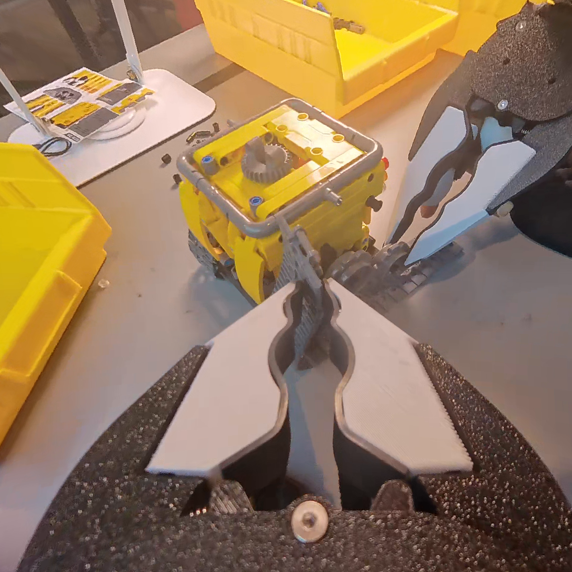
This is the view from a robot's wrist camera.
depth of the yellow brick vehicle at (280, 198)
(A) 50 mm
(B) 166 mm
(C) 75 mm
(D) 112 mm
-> (B)
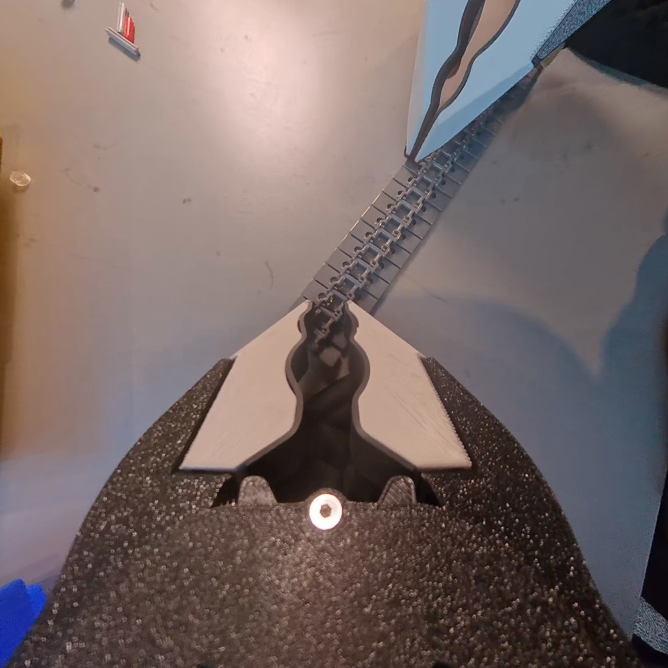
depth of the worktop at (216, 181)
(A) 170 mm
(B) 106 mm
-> (A)
